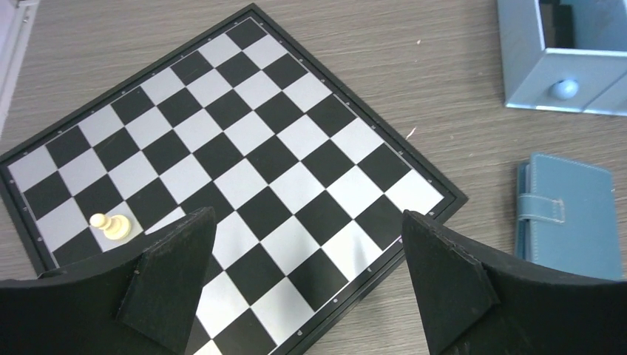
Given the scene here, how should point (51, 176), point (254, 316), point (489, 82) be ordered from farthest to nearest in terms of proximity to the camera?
point (489, 82) → point (51, 176) → point (254, 316)

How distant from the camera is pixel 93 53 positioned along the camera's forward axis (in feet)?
1.235

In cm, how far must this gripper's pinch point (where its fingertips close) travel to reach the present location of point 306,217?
11.9

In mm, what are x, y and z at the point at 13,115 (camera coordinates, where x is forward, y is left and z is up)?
(347, 329, 69)

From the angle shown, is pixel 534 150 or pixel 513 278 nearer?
pixel 513 278

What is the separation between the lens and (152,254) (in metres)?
0.093

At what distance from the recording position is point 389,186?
275 millimetres

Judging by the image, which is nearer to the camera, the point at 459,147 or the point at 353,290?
the point at 353,290

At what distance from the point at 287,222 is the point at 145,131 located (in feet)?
0.551

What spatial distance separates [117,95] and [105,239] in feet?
0.497

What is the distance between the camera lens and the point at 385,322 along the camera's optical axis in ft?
0.832

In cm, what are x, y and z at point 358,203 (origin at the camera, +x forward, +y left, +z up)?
(27.0, -3.8, -2.1)

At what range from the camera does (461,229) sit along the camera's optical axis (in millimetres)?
279

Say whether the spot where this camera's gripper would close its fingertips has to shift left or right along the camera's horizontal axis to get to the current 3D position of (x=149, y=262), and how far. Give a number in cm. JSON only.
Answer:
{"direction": "left", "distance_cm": 4.4}

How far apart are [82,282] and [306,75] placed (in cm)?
28.9

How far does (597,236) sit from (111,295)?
12.78 inches

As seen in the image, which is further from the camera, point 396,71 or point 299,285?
point 396,71

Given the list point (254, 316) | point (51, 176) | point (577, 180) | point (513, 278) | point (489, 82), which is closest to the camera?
point (513, 278)

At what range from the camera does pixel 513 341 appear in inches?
2.71

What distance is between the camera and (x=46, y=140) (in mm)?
311

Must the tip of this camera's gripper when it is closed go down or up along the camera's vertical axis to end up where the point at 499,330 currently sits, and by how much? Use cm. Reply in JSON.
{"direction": "down", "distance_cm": 1.7}

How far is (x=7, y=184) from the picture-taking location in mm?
293

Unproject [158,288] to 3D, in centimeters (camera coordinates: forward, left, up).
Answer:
(9.6, 4.7, -3.3)

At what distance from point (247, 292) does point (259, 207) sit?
69 millimetres

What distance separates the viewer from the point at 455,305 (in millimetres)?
96

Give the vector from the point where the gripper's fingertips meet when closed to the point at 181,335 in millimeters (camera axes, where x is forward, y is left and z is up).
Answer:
(-36, 44, -38)

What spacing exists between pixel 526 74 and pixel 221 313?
32.9 centimetres
